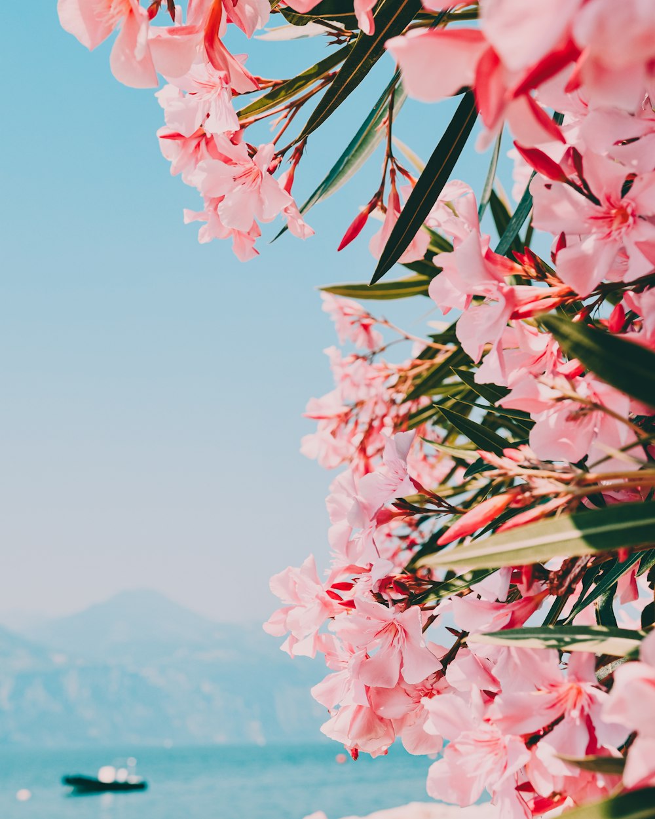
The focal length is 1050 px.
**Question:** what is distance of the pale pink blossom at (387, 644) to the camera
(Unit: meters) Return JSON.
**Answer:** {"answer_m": 0.464}

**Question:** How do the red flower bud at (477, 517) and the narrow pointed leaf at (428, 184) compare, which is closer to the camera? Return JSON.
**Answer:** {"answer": "red flower bud"}

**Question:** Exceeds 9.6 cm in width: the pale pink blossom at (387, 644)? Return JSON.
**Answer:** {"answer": false}

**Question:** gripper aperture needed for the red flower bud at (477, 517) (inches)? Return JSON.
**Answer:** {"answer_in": 0.3}

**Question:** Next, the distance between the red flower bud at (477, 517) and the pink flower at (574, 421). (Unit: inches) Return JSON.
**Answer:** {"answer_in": 2.2}

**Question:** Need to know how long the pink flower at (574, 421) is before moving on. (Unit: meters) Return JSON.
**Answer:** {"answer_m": 0.054}

